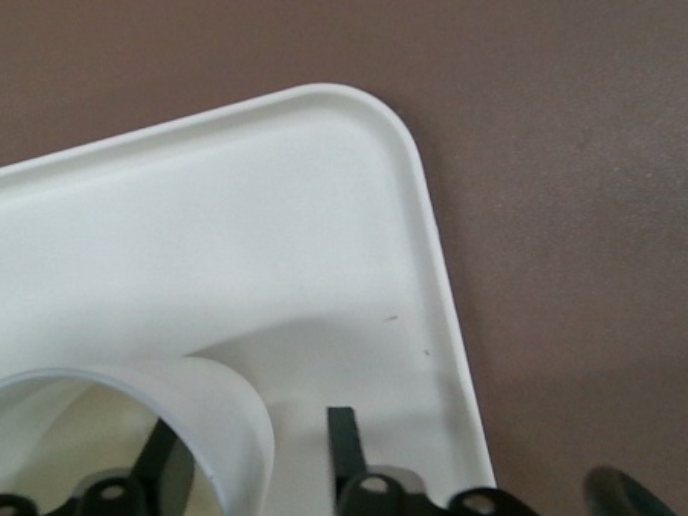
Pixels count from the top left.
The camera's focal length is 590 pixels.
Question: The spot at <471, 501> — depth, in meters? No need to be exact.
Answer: 0.11 meters

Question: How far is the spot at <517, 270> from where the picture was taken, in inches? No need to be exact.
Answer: 8 inches

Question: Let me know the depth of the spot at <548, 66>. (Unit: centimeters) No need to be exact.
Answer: 19 centimeters

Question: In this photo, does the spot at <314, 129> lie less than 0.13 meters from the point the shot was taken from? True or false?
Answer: false

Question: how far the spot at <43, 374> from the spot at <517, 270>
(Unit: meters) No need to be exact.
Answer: 0.14 meters

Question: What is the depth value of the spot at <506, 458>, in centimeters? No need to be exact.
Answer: 19 centimeters

